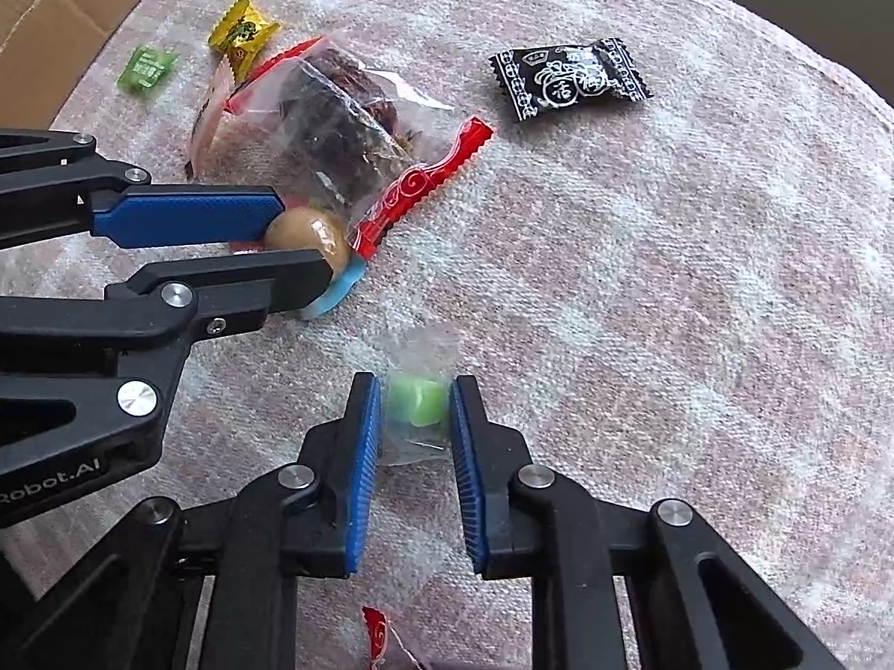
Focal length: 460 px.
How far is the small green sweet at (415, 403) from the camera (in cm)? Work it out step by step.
Physical size ≈ 1.4 cm
Edges: (413, 426), (419, 377)
Size in the image = √((419 − 413)² + (426 − 377)²) = 49 px
Distance = focal length × physical size / size in the image = 460 × 1.4 / 49 = 13.1 cm
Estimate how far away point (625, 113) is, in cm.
13.7
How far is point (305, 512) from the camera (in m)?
0.071
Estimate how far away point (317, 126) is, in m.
0.132
